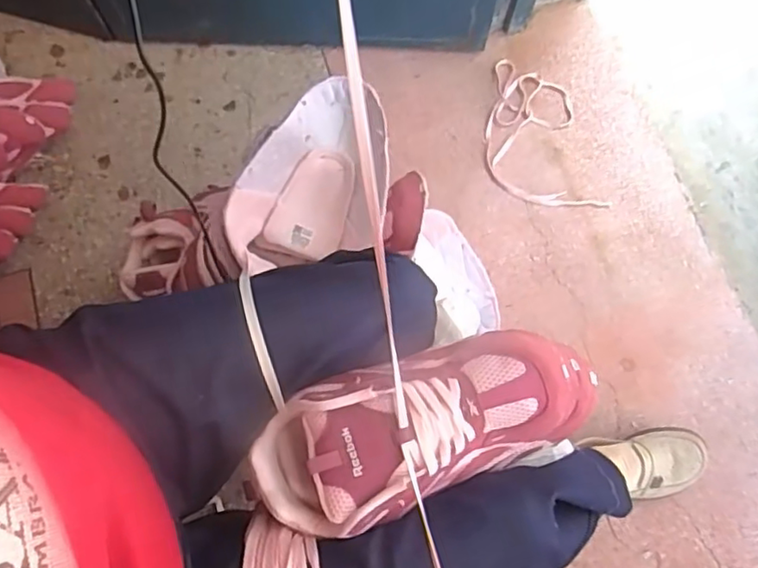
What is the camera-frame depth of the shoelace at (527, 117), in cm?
102.5
